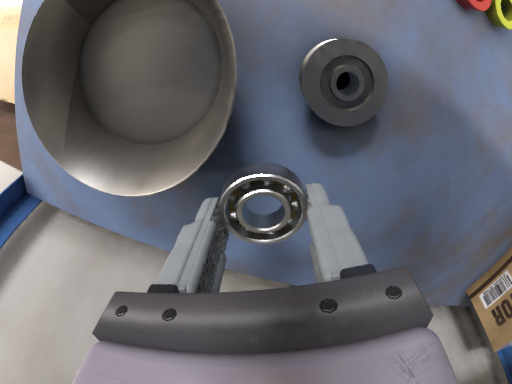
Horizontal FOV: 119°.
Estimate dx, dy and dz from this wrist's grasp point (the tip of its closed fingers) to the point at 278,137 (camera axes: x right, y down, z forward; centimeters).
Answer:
(1.3, -5.8, 5.1)

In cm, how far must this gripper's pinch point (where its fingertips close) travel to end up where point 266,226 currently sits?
1.0

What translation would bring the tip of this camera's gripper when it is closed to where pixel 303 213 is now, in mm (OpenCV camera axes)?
(22, 1, -12)

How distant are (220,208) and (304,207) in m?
0.048

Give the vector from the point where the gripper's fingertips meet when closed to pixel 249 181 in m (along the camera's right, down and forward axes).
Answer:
(-0.009, -0.017, -0.024)

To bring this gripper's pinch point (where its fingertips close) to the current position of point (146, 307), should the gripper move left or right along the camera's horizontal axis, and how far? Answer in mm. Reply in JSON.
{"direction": "left", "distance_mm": 38}

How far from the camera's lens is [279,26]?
0.153 m

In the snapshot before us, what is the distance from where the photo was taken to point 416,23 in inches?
5.45

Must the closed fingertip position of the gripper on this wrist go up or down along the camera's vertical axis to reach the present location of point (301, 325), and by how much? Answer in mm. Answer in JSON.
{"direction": "down", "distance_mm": 20}

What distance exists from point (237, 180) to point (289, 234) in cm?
4.9

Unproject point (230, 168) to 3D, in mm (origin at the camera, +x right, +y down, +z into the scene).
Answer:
(-23, -21, 222)

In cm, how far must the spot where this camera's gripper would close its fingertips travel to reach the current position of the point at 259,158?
7.5

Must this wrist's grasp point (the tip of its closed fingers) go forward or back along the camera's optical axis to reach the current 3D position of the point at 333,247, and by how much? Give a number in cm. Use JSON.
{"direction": "back", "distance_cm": 6.5}

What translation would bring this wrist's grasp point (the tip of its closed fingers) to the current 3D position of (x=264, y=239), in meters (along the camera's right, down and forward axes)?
(0.000, 0.019, 0.002)

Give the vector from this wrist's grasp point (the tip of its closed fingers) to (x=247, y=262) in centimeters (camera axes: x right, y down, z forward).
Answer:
(-1.6, 7.5, 14.2)

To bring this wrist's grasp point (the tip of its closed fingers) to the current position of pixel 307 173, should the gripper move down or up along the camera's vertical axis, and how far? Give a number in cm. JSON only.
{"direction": "up", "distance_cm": 2.9}

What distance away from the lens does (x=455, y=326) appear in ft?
1.291

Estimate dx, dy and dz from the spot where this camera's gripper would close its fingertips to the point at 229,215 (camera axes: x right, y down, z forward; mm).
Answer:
(-22, 3, -3)

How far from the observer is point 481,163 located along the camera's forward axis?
0.671ft

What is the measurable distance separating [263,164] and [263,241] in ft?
0.164
